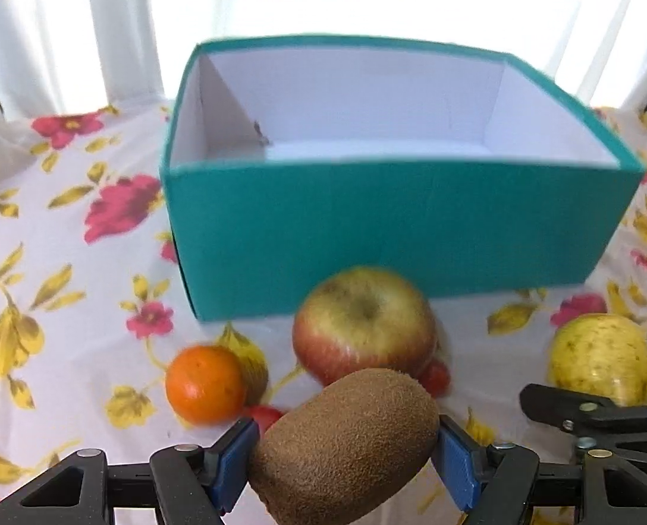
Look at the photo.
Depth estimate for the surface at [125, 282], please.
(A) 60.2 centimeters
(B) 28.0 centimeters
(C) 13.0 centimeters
(B) 28.0 centimeters
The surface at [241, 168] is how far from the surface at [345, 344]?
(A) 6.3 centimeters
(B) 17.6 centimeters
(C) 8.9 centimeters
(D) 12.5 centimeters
(C) 8.9 centimeters
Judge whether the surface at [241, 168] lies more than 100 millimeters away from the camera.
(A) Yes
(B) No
(A) Yes
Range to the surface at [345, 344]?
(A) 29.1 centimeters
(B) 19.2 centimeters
(B) 19.2 centimeters
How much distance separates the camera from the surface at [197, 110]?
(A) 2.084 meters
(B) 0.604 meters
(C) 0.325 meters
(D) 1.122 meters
(C) 0.325 meters
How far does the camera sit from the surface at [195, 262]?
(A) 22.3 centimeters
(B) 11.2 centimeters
(A) 22.3 centimeters
